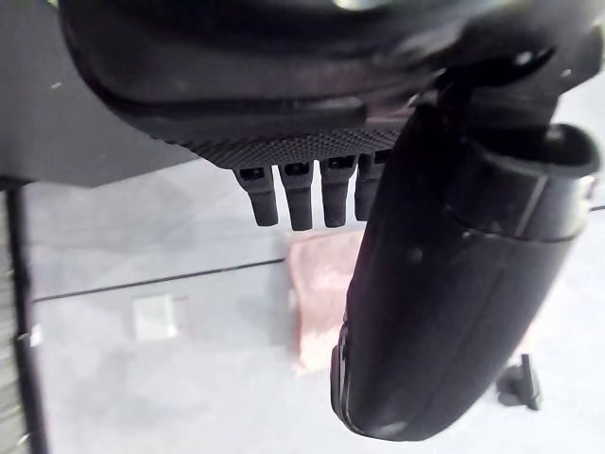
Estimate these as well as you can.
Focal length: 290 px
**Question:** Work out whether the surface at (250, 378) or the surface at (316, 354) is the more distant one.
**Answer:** the surface at (250, 378)

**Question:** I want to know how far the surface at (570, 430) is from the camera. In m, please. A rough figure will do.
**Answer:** roughly 0.44 meters

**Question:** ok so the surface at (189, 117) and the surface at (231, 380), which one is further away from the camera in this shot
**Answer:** the surface at (231, 380)

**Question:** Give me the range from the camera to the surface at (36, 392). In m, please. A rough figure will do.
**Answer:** roughly 0.65 meters

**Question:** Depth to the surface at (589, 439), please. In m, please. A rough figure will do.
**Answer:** roughly 0.44 meters

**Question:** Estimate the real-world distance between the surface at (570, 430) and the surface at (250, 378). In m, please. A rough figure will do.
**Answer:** roughly 0.54 meters

